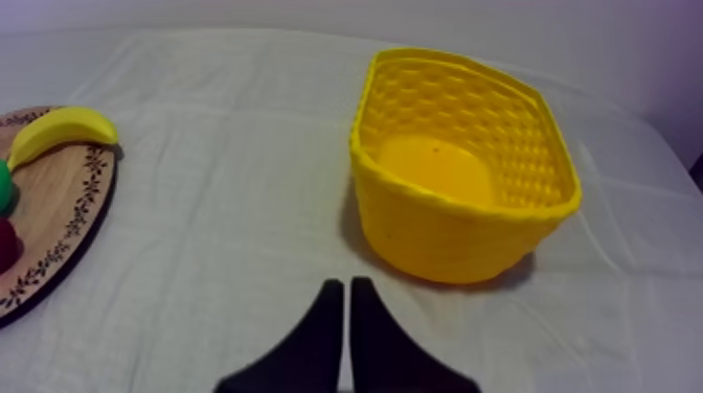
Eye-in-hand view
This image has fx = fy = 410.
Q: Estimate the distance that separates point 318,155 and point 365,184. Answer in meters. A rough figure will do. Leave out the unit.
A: 0.14
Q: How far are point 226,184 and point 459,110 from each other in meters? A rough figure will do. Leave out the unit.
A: 0.25
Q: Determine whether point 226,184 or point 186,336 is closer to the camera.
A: point 186,336
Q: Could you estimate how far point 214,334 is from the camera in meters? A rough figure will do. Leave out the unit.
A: 0.25
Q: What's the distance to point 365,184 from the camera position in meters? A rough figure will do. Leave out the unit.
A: 0.27
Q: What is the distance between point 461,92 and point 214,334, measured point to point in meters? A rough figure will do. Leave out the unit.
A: 0.33
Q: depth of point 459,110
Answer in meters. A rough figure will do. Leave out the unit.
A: 0.43
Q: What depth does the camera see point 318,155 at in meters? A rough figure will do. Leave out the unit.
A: 0.40
